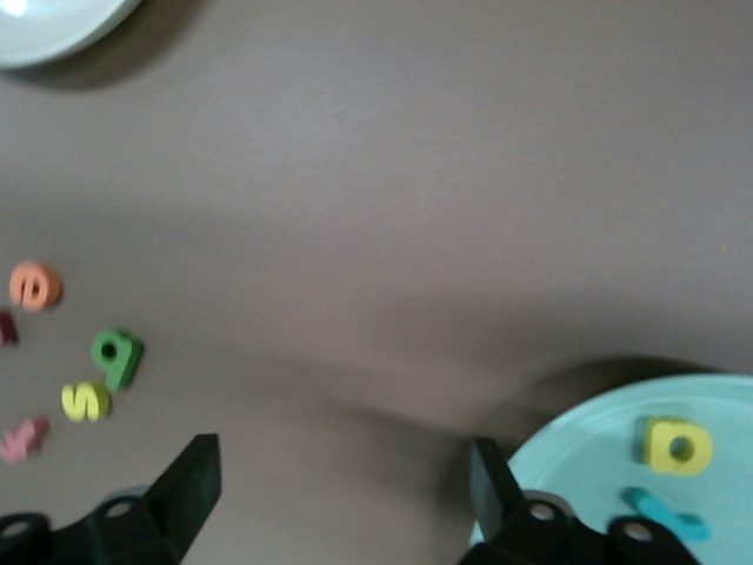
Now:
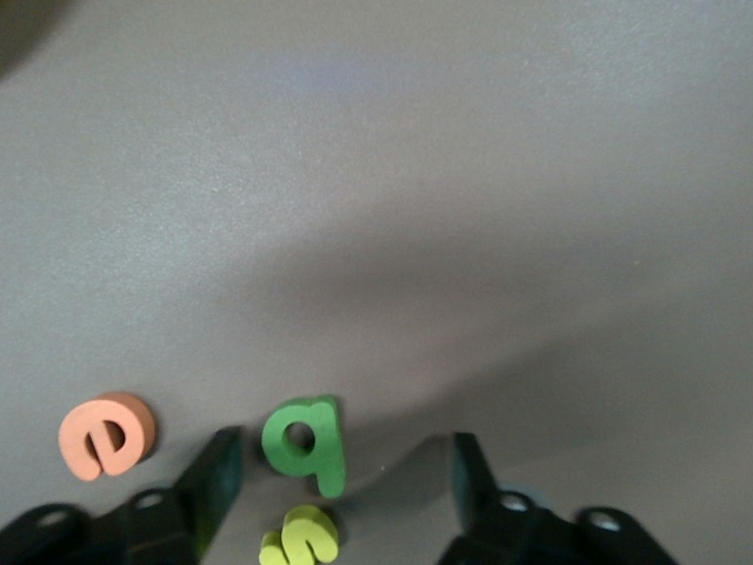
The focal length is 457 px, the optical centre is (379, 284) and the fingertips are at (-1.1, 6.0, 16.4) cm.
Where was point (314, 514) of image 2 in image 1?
[96, 389]
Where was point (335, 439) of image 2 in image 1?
[123, 363]
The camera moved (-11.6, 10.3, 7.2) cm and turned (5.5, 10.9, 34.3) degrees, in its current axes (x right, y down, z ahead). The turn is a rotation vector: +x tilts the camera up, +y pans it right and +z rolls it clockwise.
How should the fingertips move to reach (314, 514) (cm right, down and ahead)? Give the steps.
Same point in image 1: (96, 389)
Lens distortion: small
Without the rotation = (96, 389) rotated by (-5.5, -10.9, -34.3) degrees = (97, 650)
Disparity in x = 97 - 314 = -217 px
Pixels from centre = 97 - 379 = -282 px
Depth = (focal length * move right - pixels from centre * move ahead) / disparity = (457 * (-11.6) - (-282) * 7.2) / (-217) = (-5301.2 - (-2030.4)) / (-217) = -3270.8 / (-217) = 15.1 cm
Right of the camera = (x - centre x) * depth / focal length = (314 - 379) * 15.1 / 457 = -2.1 cm
Down from the camera = (y - centre y) * depth / focal length = (514 - 284) * 15.1 / 457 = 7.6 cm
Offset = (right, down, depth) - fingertips = (-2.1, 7.6, 15.1) - (-1.1, 6.0, 16.4) = (-1.0, 1.6, -1.3) cm
Is that point where the fingertips would close? maybe
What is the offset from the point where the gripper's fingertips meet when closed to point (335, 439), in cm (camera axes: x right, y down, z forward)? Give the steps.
Same point in image 1: (123, 363)
Lens distortion: small
Without the rotation = (123, 363) rotated by (-5.5, -10.9, -34.3) degrees = (110, 601)
Disparity in x = 110 - 335 = -225 px
Pixels from centre = 110 - 379 = -269 px
Depth = (focal length * move right - pixels from centre * move ahead) / disparity = (457 * (-11.6) - (-269) * 7.2) / (-225) = (-5301.2 - (-1936.8)) / (-225) = -3364.4 / (-225) = 15.0 cm
Right of the camera = (x - centre x) * depth / focal length = (335 - 379) * 15.0 / 457 = -1.4 cm
Down from the camera = (y - centre y) * depth / focal length = (439 - 284) * 15.0 / 457 = 5.1 cm
Offset = (right, down, depth) - fingertips = (-1.4, 5.1, 15.0) - (-1.1, 6.0, 16.4) = (-0.3, -0.9, -1.4) cm
Is that point where the fingertips would close? maybe
